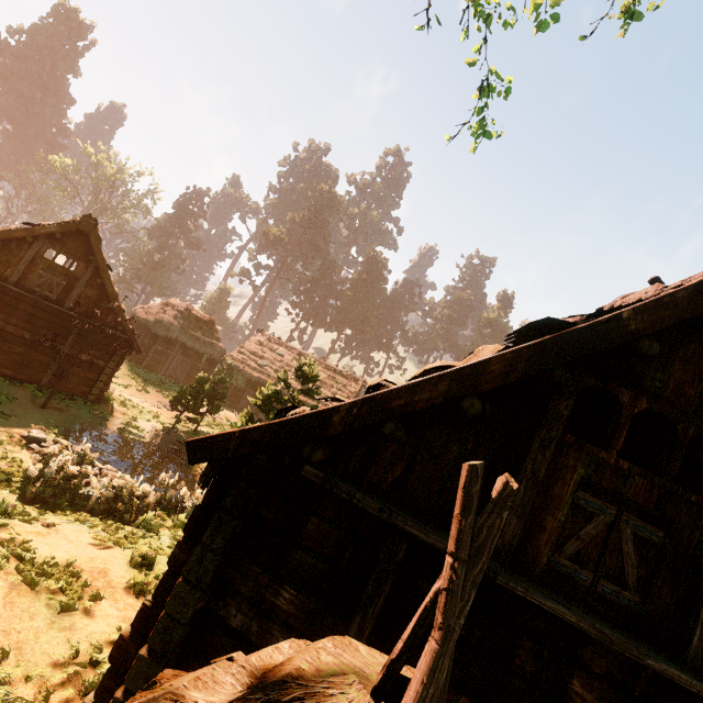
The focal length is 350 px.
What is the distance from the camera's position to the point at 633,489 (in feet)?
13.1

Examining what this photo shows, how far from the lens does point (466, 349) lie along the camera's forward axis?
213ft

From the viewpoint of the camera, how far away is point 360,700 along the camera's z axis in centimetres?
124

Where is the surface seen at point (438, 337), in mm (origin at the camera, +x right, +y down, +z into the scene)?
(17111, -2690, 68875)

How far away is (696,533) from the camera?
12.7 ft

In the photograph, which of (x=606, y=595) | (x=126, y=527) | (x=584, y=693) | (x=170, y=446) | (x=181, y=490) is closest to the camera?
(x=584, y=693)

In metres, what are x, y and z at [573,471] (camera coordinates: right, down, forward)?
(2.59, 1.40, 4.10)

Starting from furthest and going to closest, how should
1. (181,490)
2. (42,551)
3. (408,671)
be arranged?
(181,490), (42,551), (408,671)

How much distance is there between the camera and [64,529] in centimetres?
737

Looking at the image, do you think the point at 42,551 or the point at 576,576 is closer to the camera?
the point at 576,576

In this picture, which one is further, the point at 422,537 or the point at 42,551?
the point at 42,551

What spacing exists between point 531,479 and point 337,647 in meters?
3.19

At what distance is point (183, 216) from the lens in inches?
2453

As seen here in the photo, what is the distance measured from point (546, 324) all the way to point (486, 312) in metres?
67.4

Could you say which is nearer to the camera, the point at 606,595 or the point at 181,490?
the point at 606,595

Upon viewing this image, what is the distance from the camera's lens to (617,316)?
388 cm

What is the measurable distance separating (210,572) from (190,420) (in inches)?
648

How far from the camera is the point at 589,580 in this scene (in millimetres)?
3881

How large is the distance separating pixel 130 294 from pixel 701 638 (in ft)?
288

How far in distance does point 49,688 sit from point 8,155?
87013 mm

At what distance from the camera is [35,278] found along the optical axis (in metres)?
15.8

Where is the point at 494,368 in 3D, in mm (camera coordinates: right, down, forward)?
(1576, 187, 3865)

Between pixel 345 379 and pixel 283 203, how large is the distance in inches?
2029
